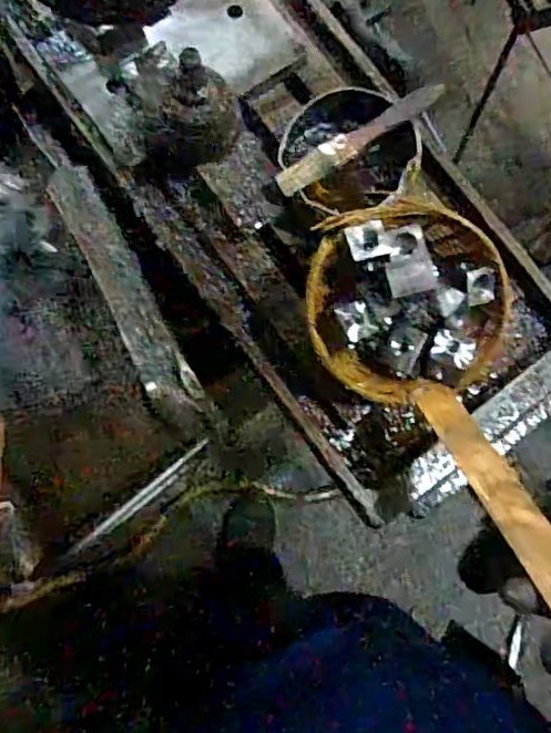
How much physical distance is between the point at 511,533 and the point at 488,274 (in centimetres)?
18.1

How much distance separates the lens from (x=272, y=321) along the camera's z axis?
1.744 feet

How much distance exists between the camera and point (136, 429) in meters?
0.461

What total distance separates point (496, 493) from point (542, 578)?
0.057 metres

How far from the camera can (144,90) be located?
20.23 inches

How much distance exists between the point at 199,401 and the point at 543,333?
11.54 inches

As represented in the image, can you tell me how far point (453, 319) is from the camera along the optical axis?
44.3cm

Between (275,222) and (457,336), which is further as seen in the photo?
(275,222)

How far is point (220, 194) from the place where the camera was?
522mm

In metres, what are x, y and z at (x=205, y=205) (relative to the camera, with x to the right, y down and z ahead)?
(-0.056, -0.130, 0.532)

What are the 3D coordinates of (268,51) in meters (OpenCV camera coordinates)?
(-0.005, -0.261, 0.538)

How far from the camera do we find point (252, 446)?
49.6cm

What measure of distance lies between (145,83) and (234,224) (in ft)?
0.414

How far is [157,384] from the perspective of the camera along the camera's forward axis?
48.7 centimetres

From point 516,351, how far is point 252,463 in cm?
24.9

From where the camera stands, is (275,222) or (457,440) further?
(275,222)

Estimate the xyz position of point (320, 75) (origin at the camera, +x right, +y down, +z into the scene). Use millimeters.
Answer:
(41, -258, 575)

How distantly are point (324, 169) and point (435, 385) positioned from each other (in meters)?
0.176

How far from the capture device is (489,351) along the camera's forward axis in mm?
552

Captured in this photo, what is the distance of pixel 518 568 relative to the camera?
353 millimetres

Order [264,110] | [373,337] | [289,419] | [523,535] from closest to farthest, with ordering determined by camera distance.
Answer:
[523,535] → [373,337] → [289,419] → [264,110]

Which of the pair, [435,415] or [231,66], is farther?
[231,66]

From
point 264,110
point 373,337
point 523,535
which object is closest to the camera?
point 523,535
